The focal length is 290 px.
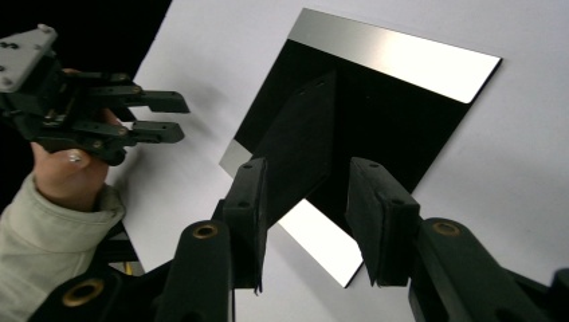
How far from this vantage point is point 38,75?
22.8cm

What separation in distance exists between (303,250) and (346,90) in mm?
119

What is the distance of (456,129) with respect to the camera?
0.539 ft

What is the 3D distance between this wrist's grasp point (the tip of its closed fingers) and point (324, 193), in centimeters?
9.7

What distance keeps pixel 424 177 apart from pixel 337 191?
5.6 centimetres

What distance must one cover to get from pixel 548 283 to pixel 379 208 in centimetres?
11.8

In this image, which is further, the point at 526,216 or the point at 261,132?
the point at 261,132

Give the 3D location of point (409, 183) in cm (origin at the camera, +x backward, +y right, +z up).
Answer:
(-17.3, 7.5, -1.3)

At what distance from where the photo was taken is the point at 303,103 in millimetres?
204

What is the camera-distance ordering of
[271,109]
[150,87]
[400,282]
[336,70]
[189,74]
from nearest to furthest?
[400,282] → [336,70] → [271,109] → [189,74] → [150,87]

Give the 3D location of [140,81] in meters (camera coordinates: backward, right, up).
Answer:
(-0.407, -0.202, 0.112)

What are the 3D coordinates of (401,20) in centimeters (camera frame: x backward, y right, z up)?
(-19.6, 8.0, 9.5)

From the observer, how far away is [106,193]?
0.372 m

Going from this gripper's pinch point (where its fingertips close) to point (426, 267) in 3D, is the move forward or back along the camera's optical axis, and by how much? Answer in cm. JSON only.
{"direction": "back", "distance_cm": 4.3}

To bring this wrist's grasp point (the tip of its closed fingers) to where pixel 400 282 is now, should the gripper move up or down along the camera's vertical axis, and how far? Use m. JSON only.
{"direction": "down", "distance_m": 0.026}

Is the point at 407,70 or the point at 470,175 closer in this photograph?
the point at 470,175

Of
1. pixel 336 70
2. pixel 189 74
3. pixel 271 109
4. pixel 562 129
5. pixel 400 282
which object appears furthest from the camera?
pixel 189 74

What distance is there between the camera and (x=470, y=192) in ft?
0.509

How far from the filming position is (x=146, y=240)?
32.8cm

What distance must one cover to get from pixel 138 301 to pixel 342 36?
21.7 centimetres

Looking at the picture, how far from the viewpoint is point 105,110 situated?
29.6cm

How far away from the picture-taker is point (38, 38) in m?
0.229

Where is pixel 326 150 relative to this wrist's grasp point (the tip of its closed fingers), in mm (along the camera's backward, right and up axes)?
(-28, 12, 11)

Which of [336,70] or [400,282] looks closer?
[400,282]

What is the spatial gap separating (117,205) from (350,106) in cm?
31.7

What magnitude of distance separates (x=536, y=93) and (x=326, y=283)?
161 mm

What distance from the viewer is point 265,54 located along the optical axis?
270 mm
